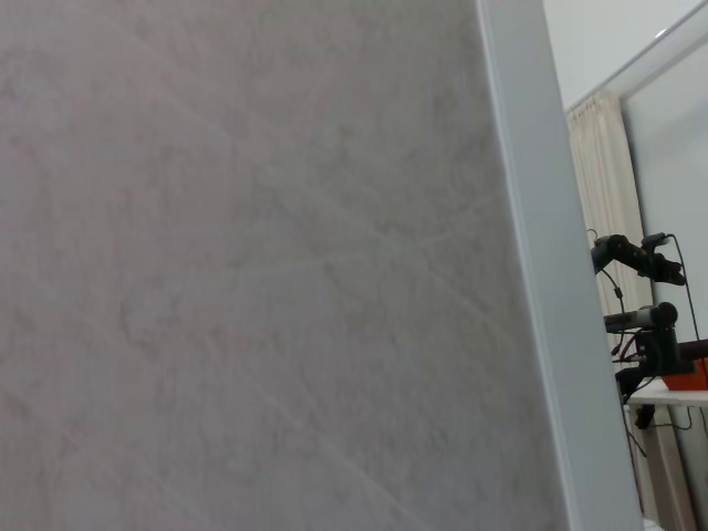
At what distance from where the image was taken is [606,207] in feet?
11.450

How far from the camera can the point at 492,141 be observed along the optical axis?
57.1 centimetres

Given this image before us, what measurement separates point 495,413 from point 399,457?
0.084m

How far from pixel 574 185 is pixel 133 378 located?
1.264 feet

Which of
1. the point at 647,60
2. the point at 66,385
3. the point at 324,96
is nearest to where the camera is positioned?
the point at 66,385

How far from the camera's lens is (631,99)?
3.540 meters

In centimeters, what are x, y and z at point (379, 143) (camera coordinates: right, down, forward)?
(1.5, -10.2, 55.3)

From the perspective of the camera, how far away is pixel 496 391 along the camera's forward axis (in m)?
0.537

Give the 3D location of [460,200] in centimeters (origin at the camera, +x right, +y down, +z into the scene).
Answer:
(8.3, -5.5, 55.7)

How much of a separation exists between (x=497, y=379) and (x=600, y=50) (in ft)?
11.524

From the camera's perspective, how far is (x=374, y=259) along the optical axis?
21.10 inches

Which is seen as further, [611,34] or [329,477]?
[611,34]

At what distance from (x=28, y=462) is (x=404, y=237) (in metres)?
0.319

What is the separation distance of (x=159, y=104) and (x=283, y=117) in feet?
0.315

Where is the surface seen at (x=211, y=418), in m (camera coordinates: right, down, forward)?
(-0.110, 0.112, 0.496)

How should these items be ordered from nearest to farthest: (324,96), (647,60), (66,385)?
(66,385) → (324,96) → (647,60)

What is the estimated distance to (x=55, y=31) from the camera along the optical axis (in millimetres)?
520

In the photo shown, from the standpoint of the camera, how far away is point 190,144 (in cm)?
52.5

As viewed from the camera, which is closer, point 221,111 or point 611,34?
point 221,111

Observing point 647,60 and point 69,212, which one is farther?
point 647,60

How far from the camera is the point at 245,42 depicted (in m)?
0.547

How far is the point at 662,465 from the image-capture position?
10.585ft

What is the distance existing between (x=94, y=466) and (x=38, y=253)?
0.158m
